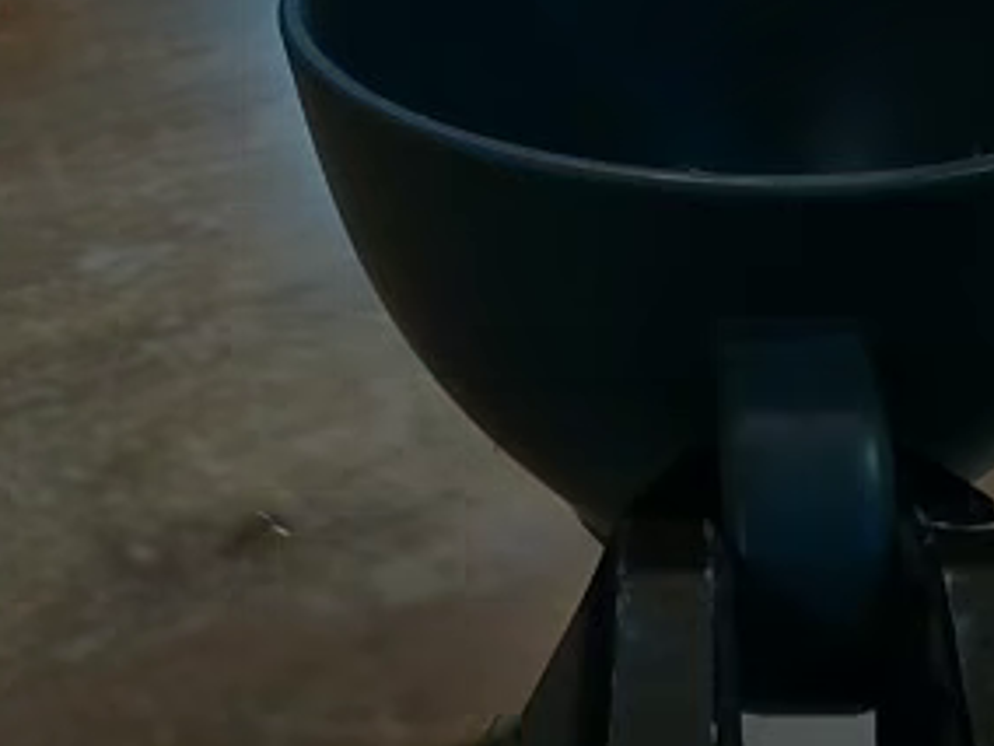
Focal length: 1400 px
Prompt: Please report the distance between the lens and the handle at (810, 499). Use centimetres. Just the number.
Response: 9.2

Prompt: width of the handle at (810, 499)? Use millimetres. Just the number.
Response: 11

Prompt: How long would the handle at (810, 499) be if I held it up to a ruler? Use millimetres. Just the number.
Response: 28

